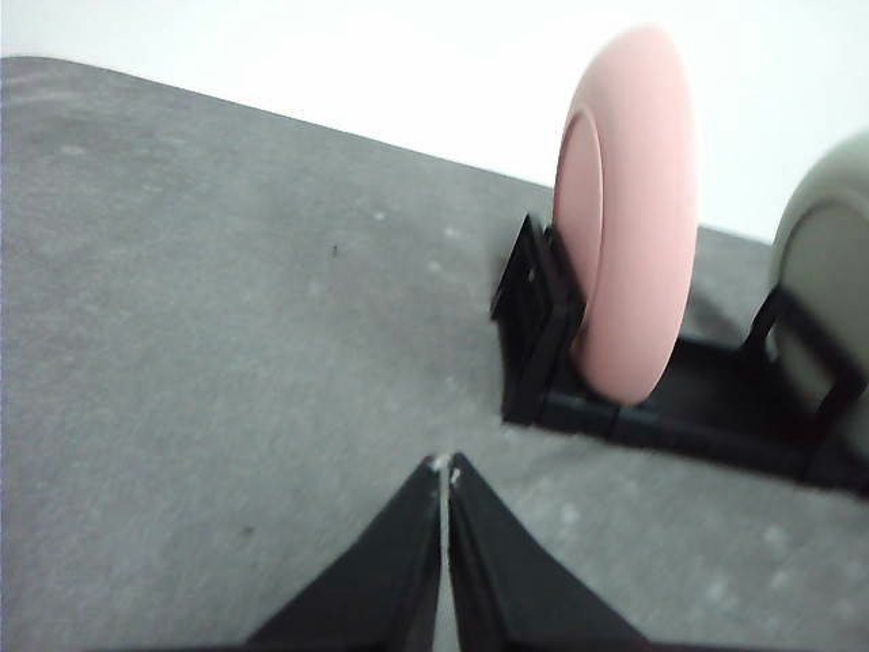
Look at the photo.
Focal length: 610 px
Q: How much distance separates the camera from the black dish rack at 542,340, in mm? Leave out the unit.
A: 322
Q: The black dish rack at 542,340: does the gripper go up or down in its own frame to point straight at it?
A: down
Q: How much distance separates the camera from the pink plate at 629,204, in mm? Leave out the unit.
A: 269
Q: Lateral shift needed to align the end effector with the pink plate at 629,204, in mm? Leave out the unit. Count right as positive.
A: +79
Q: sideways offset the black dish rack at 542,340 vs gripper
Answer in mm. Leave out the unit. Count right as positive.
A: +50
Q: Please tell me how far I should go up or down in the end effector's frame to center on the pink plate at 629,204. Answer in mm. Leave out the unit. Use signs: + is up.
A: +27
